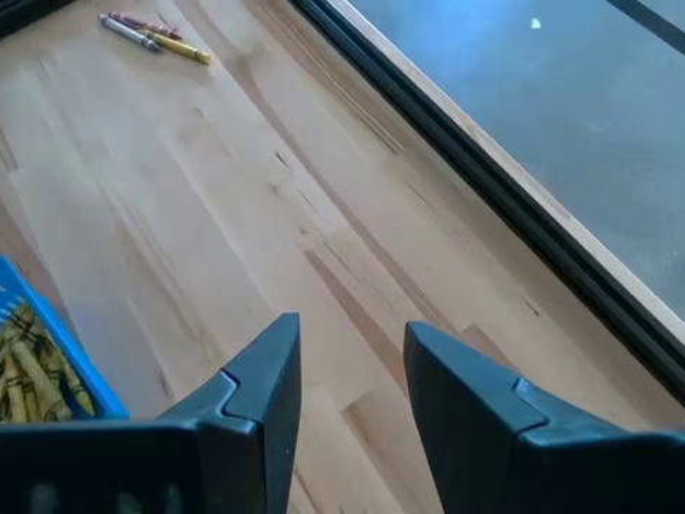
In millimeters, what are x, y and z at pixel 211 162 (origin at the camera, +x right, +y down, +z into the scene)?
(-114, -83, 399)

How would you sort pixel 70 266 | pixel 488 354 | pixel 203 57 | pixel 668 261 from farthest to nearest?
pixel 668 261 > pixel 203 57 > pixel 70 266 > pixel 488 354

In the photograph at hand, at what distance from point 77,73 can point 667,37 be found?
5.803 ft

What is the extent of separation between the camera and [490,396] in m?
0.070

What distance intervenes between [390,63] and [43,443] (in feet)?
1.396

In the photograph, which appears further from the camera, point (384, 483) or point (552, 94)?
point (552, 94)

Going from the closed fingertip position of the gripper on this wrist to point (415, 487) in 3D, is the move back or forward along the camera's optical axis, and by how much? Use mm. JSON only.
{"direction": "forward", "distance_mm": 188}

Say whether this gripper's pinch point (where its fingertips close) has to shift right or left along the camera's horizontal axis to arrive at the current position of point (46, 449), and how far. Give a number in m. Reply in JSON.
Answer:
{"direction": "left", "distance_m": 0.028}

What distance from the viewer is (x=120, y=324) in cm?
34.7

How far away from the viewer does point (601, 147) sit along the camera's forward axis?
1.376 meters

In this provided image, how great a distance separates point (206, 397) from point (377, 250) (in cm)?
30.0

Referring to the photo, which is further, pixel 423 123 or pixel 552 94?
pixel 552 94

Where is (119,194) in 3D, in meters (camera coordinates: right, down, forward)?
(-0.194, -0.054, 0.392)

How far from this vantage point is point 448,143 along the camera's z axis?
1.247 feet

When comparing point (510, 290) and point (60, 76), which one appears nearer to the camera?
point (510, 290)

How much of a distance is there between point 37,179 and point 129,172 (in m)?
0.086

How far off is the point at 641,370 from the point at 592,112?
4.397ft

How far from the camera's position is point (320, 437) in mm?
311

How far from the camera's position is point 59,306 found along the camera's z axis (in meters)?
0.355

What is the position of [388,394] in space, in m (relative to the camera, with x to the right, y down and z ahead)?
(0.031, 0.094, 0.319)

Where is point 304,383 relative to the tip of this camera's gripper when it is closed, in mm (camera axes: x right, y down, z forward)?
(-32, 70, 215)

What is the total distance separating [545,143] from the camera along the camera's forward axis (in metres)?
1.390

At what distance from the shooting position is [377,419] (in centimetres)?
31.4

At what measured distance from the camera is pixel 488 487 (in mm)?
68

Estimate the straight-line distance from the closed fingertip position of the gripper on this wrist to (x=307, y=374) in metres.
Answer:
0.229

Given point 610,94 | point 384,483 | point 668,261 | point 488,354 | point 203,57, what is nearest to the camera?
point 384,483

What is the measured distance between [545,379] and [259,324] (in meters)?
0.203
